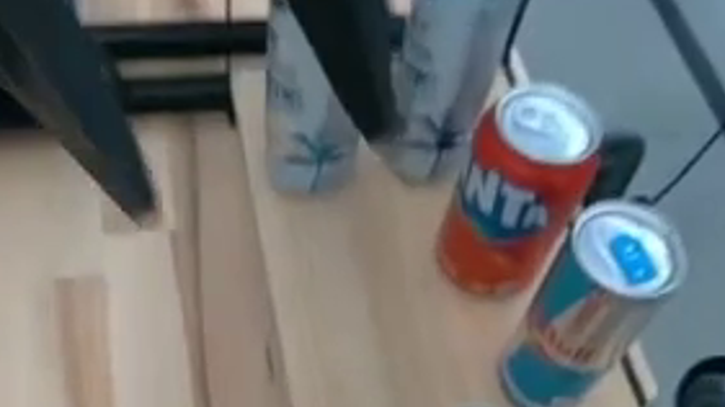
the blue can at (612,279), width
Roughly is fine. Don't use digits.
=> five centimetres
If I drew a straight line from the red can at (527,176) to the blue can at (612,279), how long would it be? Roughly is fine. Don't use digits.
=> eight centimetres
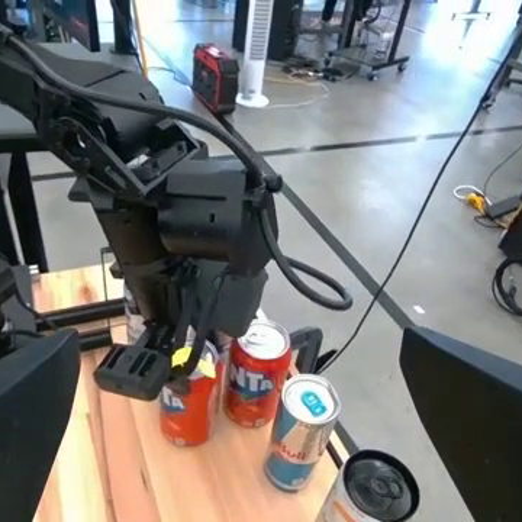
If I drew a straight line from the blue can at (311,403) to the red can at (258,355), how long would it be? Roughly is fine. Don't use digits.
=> seven centimetres
